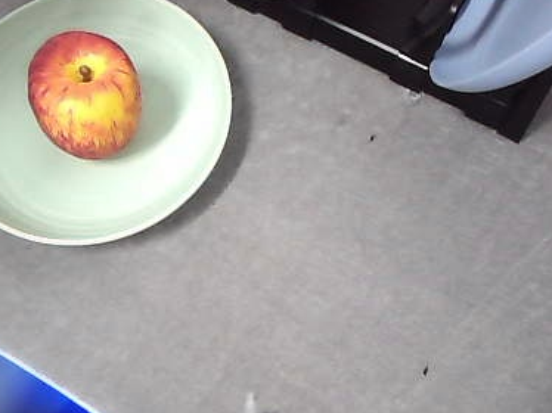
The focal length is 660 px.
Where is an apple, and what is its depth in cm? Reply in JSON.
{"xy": [83, 87], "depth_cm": 40.4}
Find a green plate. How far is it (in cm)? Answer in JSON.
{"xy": [45, 195], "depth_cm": 45.6}
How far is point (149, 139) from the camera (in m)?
0.467
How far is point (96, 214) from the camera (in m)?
0.450
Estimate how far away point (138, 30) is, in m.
0.483
